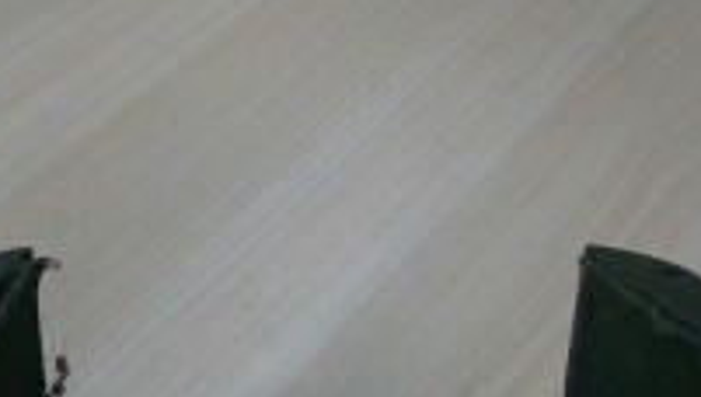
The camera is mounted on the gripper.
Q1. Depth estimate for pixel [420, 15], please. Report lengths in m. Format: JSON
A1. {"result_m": 0.216}

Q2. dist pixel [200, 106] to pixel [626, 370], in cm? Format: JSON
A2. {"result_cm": 13.1}

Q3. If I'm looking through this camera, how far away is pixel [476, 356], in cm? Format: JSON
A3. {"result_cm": 16.1}

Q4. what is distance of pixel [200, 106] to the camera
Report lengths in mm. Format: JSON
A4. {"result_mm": 191}

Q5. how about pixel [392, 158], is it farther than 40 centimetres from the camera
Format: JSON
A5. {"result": false}

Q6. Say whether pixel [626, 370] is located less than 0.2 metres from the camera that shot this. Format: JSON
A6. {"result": true}

